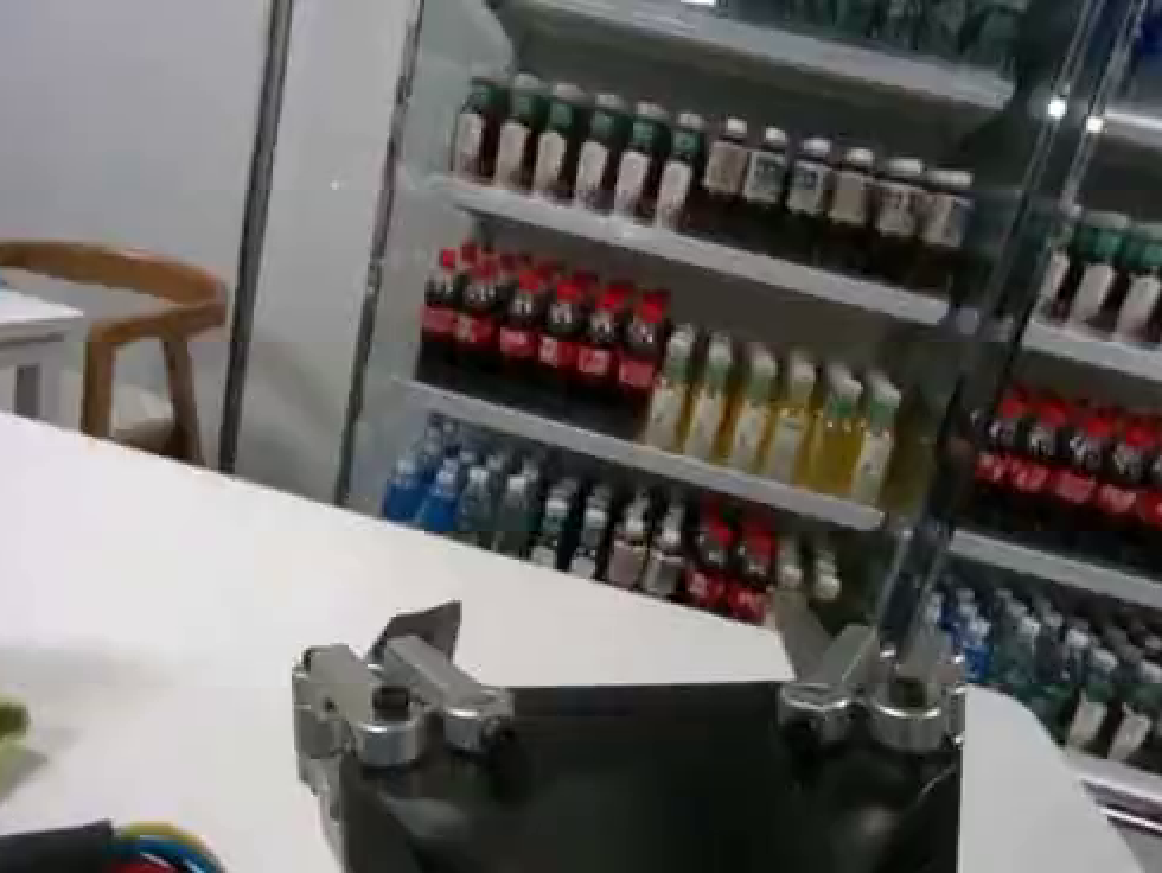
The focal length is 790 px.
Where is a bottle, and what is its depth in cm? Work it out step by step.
Pixel: (603, 143)
Opposite edges: (585, 208), (616, 96)
Span in the image = √((616 - 585)² + (208 - 96)²) = 116 px
Physical span ≈ 18.7 cm
Distance from the camera = focal length × physical span / span in the image = 790 × 18.7 / 116 = 127.4 cm
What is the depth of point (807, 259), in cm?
131.9
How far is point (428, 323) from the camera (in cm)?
140.3
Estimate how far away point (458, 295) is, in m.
1.39
